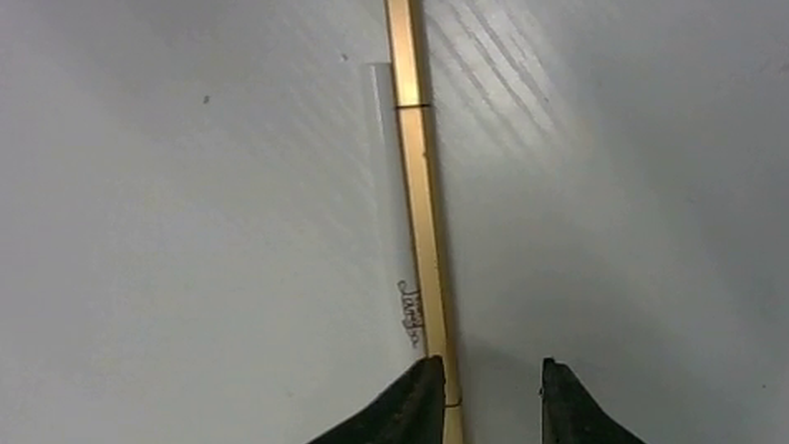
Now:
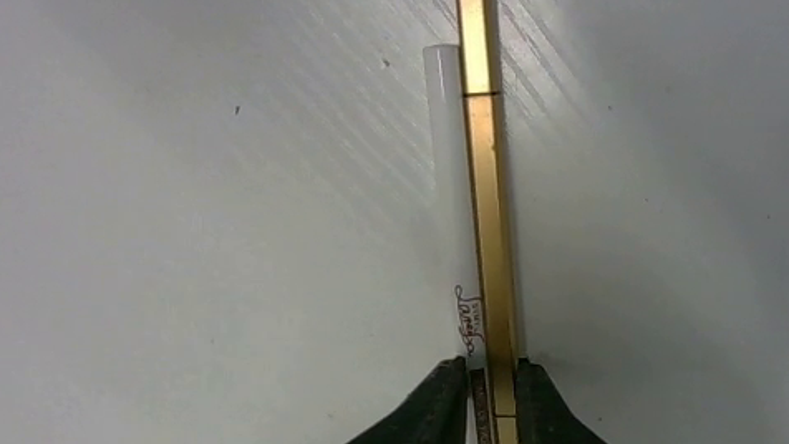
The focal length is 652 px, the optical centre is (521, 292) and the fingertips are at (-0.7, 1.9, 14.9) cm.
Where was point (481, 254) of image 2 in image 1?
[417, 252]
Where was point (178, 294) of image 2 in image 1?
[146, 277]
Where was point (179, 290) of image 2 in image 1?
[147, 273]
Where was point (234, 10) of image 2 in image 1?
[206, 8]
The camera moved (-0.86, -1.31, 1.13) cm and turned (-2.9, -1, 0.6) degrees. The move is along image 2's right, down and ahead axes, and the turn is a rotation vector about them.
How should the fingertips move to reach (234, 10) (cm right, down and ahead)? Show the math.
In image 1: (206, 8)
Lens distortion: small
Without the rotation = (206, 8) rotated by (2.9, 1, -0.6) degrees = (210, -26)
Shift in y = -26 - 10 = -36 px
Pixels from centre = -26 - 292 = -318 px
Depth = (focal length * move down - pixels from centre * move ahead) / shift = (652 * (-1.31) - (-318) * 1.13) / (-36) = (-854.12 - (-359.34)) / (-36) = -494.78 / (-36) = 13.7 cm
Right of the camera = (x - centre x) * depth / focal length = (234 - 521) * 13.7 / 652 = -6.0 cm
Down from the camera = (y - centre y) * depth / focal length = (10 - 292) * 13.7 / 652 = -5.9 cm
Offset = (right, down, depth) - fingertips = (-6.0, -5.9, 13.7) - (-0.7, 1.9, 14.9) = (-5.3, -7.8, -1.2) cm
Between the fingers? no
